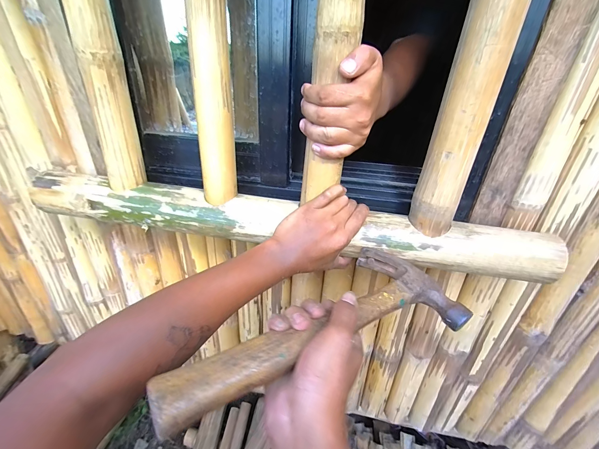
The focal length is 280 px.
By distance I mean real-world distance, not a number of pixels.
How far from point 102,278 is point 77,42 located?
53.1 cm

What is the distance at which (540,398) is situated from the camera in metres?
0.564

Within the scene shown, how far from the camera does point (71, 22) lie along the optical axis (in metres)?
0.337

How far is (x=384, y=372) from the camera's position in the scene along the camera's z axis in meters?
0.610

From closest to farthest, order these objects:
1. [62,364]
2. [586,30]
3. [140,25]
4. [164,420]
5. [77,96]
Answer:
[164,420]
[62,364]
[586,30]
[140,25]
[77,96]

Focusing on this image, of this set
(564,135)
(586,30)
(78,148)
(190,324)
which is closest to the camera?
(190,324)

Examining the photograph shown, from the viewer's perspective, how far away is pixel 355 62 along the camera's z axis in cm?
28.9

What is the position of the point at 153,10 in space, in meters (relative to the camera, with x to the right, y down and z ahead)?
(-0.218, -0.320, 0.417)

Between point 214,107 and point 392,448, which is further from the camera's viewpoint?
point 392,448

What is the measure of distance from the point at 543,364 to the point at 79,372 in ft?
2.347

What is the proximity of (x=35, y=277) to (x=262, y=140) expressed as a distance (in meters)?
0.736

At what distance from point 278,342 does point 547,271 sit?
0.356 meters

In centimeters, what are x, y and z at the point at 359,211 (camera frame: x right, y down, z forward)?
(8.1, -1.7, 37.6)

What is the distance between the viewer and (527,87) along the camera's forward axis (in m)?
0.328

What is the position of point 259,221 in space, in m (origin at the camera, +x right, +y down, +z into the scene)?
(-0.056, -0.004, 0.397)

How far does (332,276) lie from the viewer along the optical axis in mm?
539

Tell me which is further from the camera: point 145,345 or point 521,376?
point 521,376

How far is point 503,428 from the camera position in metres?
0.627

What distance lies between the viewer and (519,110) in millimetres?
341

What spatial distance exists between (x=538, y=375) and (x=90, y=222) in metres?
0.955

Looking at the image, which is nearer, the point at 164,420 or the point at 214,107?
the point at 164,420

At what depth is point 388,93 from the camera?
1.184 ft
